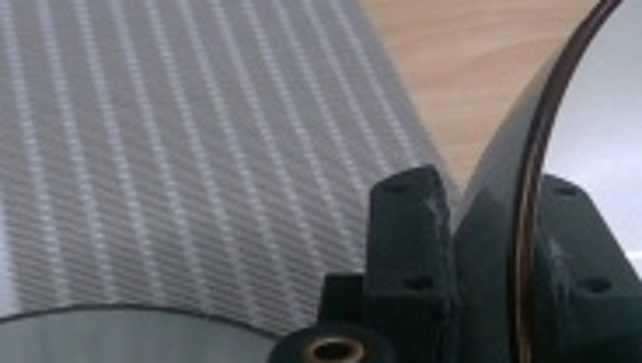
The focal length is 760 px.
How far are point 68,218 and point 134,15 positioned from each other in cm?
9.5

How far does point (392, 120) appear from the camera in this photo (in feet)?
0.969

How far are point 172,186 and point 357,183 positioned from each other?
0.209 ft

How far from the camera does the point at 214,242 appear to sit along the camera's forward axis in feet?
0.804

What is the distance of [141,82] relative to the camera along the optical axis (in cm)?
27.9

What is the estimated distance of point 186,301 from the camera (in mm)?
230

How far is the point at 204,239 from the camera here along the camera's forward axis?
245 millimetres

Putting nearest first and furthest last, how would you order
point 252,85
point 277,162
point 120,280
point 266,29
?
point 120,280 → point 277,162 → point 252,85 → point 266,29

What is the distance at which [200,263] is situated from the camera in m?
0.239

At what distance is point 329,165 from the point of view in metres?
0.274

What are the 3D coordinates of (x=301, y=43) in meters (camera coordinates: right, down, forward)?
(-0.007, -0.055, 0.310)

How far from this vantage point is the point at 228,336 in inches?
6.39

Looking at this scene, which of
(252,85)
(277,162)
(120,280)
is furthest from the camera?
(252,85)

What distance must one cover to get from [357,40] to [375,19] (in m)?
0.018

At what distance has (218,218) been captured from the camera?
0.823 ft

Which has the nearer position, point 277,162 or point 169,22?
point 277,162

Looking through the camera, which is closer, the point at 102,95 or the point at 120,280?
the point at 120,280

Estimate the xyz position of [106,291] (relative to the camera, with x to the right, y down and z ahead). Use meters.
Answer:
(-0.062, 0.032, 0.227)

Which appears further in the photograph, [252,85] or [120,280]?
[252,85]

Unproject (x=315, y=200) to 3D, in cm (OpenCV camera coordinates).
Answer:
(-0.1, 0.7, 26.3)

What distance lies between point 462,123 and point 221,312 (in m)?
0.129

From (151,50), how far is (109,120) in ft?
0.122

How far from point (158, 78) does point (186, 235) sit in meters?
0.068
